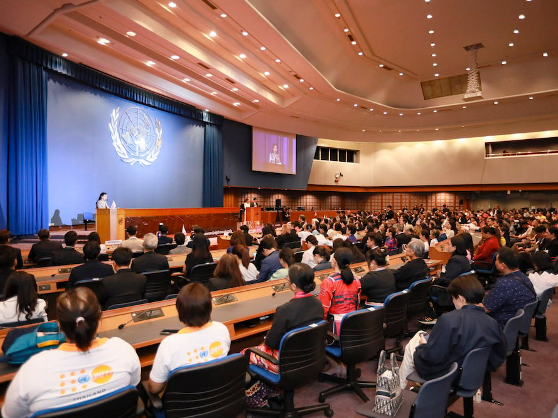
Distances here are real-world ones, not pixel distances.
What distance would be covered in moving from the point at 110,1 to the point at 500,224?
10875 mm

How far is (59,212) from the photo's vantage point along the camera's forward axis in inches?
407

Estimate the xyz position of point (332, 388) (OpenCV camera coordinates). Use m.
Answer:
(0.46, 1.56, 3.10)

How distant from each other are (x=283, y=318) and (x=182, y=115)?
13.8m

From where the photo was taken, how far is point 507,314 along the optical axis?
130 inches

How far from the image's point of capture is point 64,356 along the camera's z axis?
1597 millimetres

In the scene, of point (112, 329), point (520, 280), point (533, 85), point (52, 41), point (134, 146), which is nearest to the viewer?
point (112, 329)

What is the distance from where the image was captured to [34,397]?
151cm

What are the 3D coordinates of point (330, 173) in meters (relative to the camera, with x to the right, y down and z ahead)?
(3.41, -2.37, 23.63)

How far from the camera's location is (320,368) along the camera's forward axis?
8.69 feet

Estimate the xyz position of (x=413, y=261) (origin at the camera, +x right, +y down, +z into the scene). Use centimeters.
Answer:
(161, 62, 426)

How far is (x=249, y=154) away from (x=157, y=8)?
34.7 feet

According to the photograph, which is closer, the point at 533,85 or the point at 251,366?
the point at 251,366

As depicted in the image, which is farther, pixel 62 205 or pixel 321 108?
pixel 321 108

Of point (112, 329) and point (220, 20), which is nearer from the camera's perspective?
point (112, 329)

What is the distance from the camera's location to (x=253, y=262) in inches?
234

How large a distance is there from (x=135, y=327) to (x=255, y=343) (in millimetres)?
1380

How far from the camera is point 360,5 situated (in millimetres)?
10484

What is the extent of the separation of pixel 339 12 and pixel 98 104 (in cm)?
797

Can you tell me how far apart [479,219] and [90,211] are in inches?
597

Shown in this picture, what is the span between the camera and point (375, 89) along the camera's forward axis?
54.9 ft

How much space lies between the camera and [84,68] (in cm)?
1061

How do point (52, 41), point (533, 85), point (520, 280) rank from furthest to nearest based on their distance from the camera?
point (533, 85) > point (52, 41) > point (520, 280)
